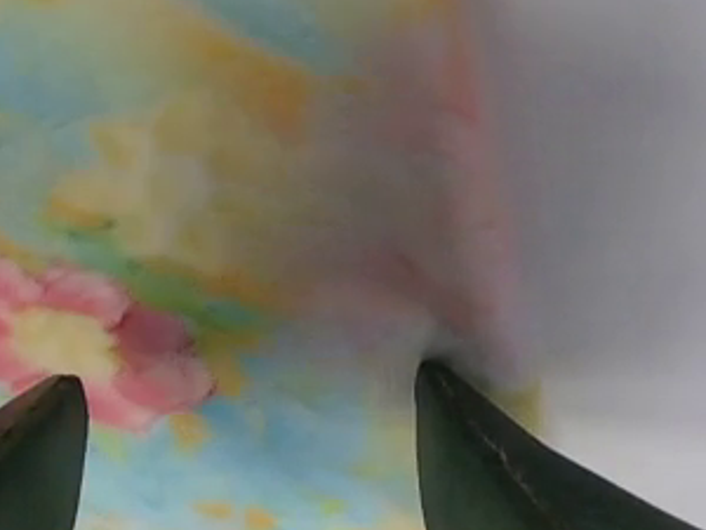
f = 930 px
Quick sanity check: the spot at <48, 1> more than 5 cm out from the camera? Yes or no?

Yes

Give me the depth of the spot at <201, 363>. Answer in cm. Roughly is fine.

16 cm

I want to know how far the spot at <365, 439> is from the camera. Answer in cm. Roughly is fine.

16 cm

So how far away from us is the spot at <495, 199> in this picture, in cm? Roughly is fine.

13 cm

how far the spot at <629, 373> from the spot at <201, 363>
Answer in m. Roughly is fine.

0.07 m

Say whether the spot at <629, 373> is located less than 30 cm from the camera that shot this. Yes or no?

Yes

